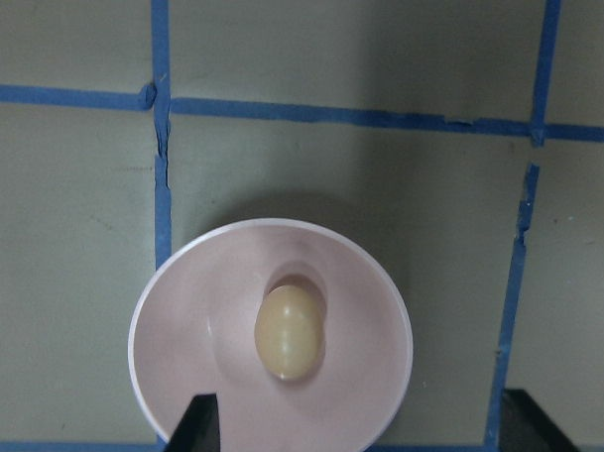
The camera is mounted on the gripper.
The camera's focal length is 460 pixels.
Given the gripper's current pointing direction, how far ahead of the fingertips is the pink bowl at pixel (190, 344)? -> 123 millimeters.
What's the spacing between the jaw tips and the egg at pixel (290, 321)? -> 118 millimeters.
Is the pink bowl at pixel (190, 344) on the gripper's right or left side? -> Left.
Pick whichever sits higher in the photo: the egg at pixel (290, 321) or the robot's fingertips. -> The egg at pixel (290, 321).
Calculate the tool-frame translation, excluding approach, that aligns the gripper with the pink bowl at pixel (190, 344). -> Left: 94 millimeters, then down: 22 millimeters.
